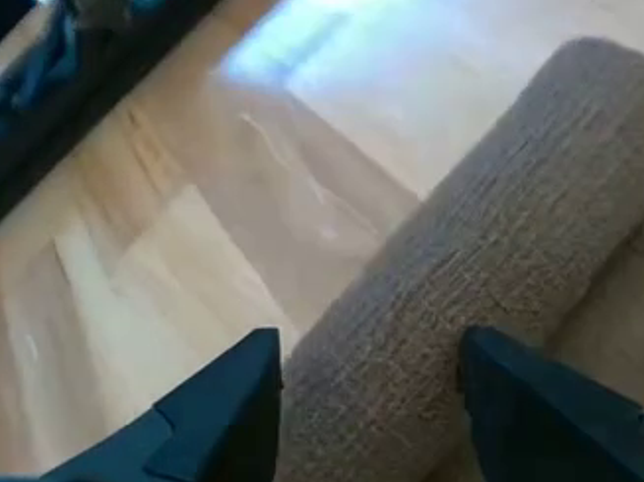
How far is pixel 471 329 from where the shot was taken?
104 millimetres

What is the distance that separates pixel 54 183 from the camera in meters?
0.265

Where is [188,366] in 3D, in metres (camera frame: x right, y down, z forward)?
(-0.036, 0.034, 0.171)

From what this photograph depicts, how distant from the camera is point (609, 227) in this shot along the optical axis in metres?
0.113

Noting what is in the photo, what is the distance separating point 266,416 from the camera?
88 mm

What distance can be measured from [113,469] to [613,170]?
0.308 ft

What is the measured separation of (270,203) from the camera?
0.612 feet

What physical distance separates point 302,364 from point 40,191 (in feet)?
0.646

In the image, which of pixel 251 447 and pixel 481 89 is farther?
pixel 481 89

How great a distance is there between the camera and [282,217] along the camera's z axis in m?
0.181

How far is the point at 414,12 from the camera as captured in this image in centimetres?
19.6

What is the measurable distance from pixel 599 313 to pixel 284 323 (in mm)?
74

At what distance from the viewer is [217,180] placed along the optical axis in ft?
0.676

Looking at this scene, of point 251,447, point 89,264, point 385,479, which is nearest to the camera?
point 251,447

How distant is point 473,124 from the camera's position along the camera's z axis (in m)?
0.162

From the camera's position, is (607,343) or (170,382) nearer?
(607,343)

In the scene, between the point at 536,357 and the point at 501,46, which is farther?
the point at 501,46

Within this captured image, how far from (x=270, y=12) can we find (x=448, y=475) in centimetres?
18.2

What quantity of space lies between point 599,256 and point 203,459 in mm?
83

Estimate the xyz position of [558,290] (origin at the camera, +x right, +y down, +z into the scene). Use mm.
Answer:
(41, 9, 113)

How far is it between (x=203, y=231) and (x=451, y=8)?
3.90 inches

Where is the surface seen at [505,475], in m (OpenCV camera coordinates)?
(0.025, 0.032, 0.086)

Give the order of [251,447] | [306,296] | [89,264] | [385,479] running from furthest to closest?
[89,264], [306,296], [385,479], [251,447]
